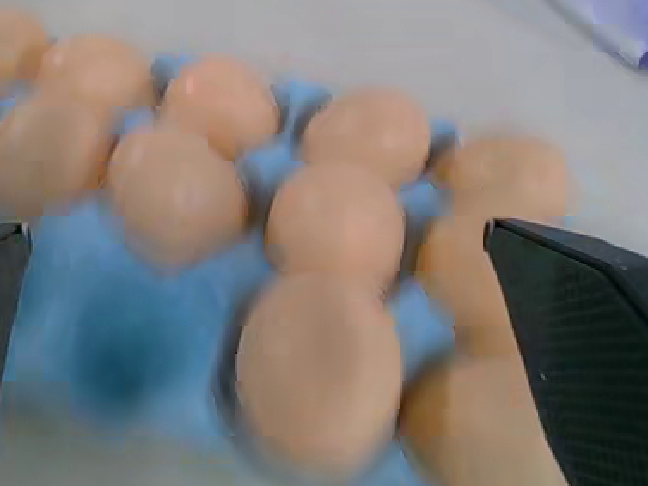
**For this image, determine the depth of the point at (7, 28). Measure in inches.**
The camera is 10in from the point at (7, 28).

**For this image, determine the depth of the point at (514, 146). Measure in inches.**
The camera is 10in from the point at (514, 146).

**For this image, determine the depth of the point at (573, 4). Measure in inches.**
The camera is 16in from the point at (573, 4).

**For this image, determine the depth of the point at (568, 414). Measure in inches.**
The camera is 3in from the point at (568, 414).

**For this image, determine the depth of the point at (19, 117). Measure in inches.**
The camera is 8in from the point at (19, 117).

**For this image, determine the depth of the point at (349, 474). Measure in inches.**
The camera is 7in from the point at (349, 474).

